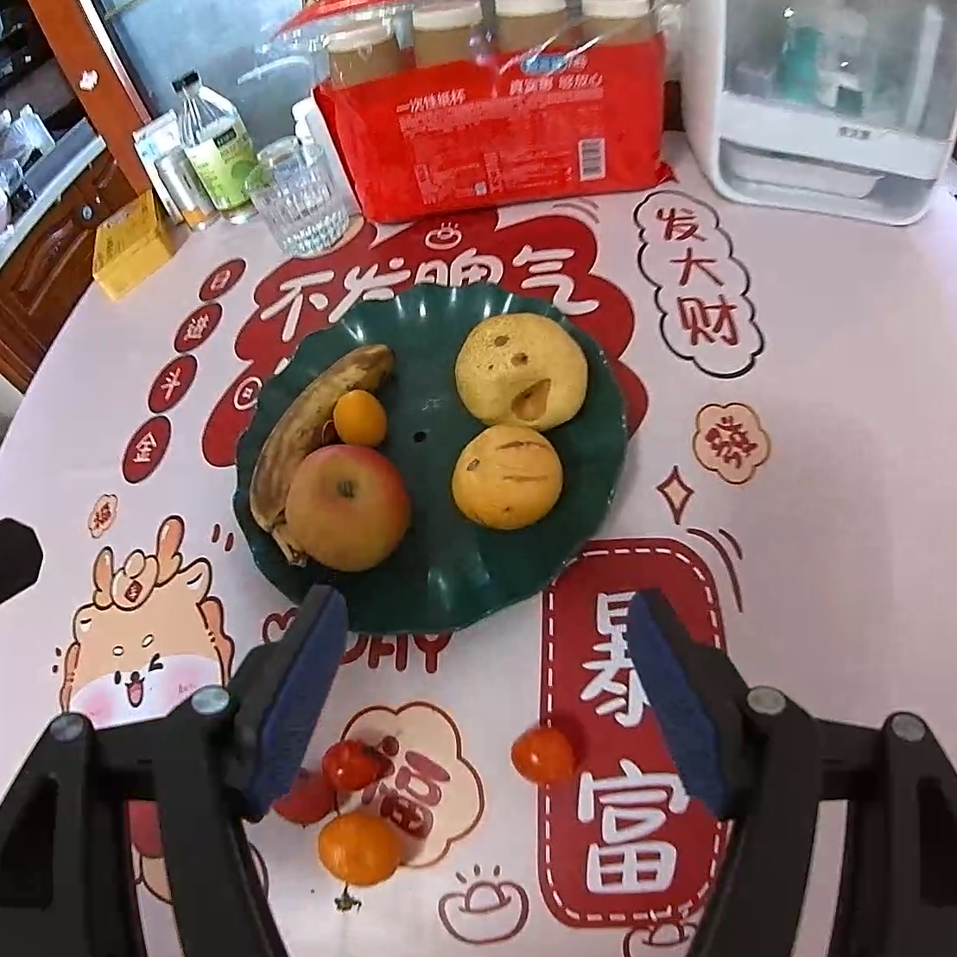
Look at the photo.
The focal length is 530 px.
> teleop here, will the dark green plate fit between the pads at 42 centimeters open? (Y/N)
Y.
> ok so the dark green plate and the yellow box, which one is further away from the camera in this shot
yellow box
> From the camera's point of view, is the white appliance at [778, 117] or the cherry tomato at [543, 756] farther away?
white appliance
